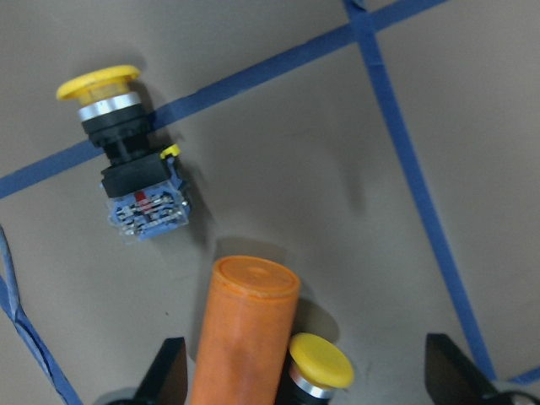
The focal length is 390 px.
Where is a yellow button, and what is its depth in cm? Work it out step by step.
Position in the image: (323, 364)
Endpoints: (308, 381), (332, 344)
Apparent span = sqrt((332 - 308)^2 + (381 - 344)^2) = 44 px
Real span ≈ 2.6 cm
Depth = focal length * real span / apparent span = 390 * 2.6 / 44 = 23.0 cm
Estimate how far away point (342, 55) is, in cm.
20.4
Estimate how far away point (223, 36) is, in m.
0.199
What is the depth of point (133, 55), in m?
0.198
